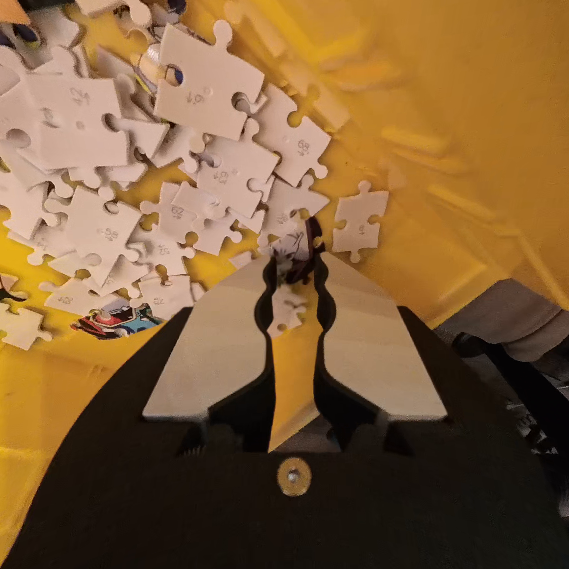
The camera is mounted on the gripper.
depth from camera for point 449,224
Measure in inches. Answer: 3.7
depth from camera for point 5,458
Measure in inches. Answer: 5.0
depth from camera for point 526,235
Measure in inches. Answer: 2.4
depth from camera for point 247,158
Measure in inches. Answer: 4.3
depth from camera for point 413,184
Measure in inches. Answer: 3.3
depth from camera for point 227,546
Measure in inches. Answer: 1.7
